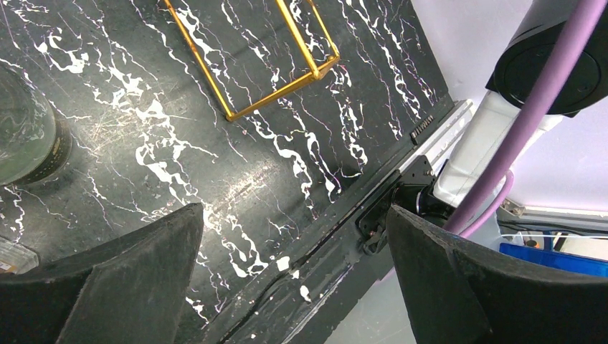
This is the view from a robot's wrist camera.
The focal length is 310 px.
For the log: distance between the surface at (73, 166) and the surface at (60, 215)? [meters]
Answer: roughly 0.050 meters
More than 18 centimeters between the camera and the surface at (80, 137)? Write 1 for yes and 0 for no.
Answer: 1
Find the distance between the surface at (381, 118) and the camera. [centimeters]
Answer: Approximately 52.6 centimeters.
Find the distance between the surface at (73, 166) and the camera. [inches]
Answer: Roughly 12.2 inches.
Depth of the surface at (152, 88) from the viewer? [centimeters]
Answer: 34.8 centimeters.
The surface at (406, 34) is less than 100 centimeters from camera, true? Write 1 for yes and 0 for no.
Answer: 1
